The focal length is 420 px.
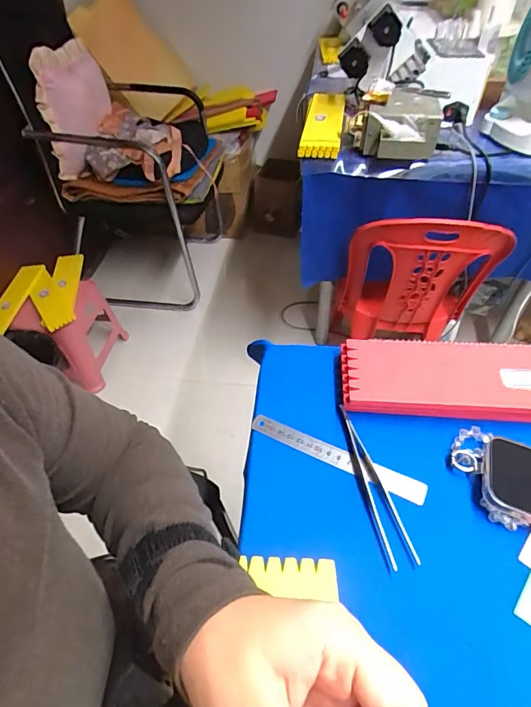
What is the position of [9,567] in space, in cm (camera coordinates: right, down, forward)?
(-12.2, 10.2, 19.8)

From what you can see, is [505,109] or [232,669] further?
[505,109]

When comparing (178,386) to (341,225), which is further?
(178,386)

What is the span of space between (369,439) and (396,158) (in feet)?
2.206

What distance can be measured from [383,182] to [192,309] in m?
0.929

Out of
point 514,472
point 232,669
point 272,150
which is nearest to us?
point 232,669

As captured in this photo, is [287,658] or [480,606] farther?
[480,606]

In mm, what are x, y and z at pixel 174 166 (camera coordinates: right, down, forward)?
(-300, -615, 1367)

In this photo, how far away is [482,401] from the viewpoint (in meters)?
0.407

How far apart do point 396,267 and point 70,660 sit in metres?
0.928

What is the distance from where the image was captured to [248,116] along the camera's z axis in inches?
66.33

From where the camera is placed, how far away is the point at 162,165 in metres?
1.253

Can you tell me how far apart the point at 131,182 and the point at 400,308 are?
975 mm

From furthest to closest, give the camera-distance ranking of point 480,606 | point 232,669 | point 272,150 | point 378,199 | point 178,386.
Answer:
point 272,150 > point 178,386 > point 378,199 > point 480,606 > point 232,669

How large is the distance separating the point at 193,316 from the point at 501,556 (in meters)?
1.412

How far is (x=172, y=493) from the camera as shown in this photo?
296 mm

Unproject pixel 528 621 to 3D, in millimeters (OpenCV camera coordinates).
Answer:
(194, 198, 307)

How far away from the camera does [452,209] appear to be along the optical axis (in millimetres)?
952

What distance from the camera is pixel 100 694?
23.2 centimetres

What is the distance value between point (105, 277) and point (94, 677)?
2.137 meters

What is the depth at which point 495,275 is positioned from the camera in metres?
1.130

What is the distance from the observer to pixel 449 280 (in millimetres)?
981

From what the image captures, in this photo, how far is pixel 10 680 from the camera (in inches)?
7.54
